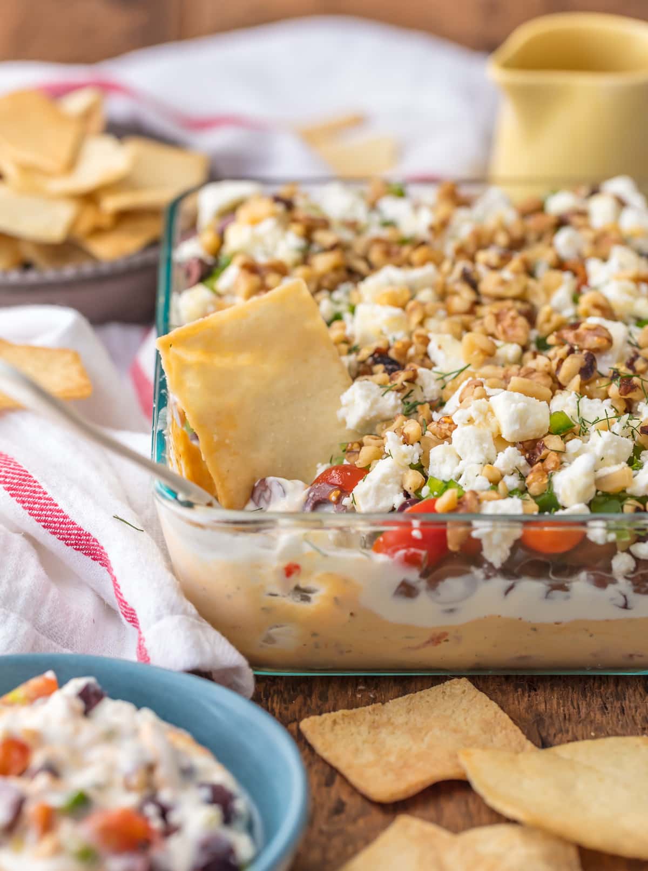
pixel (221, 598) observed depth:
46.4 cm.
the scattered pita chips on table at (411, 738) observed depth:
45.7 cm.
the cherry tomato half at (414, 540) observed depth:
44.4 cm.
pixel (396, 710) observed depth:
46.7 cm.
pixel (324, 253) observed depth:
58.8 cm.
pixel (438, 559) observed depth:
44.7 cm.
